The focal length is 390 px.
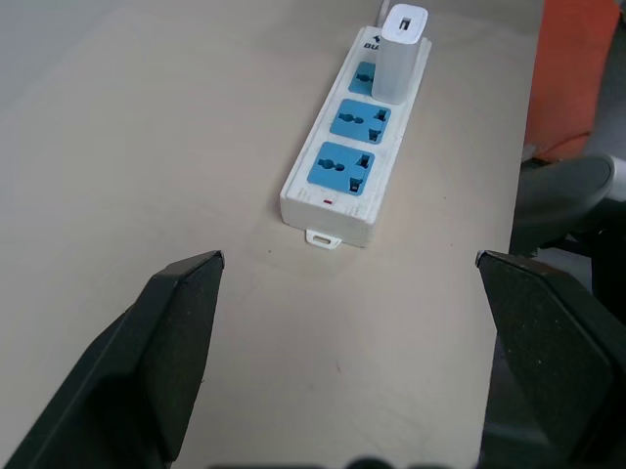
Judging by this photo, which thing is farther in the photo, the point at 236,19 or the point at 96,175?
the point at 236,19

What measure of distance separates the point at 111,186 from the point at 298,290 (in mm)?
151

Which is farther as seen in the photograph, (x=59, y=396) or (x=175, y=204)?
(x=175, y=204)

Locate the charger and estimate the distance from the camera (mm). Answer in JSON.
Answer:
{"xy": [400, 54], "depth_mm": 228}

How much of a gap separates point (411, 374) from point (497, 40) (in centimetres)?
30.6

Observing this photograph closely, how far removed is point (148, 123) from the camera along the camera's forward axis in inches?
11.41

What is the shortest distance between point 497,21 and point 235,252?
0.33 m

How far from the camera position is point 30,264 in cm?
23.5

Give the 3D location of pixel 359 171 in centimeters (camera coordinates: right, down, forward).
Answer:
(2.7, -3.8, 23.2)

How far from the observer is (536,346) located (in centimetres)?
7.7

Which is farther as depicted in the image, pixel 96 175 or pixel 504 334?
pixel 96 175

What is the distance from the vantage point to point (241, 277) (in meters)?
0.23

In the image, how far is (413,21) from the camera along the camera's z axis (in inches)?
9.05

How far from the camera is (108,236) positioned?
24.5 cm

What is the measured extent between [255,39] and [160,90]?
96 mm

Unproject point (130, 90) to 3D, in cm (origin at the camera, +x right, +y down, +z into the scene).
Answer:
(-14.6, -11.6, 30.4)

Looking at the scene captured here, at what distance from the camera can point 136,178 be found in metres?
0.27

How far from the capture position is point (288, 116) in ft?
0.97
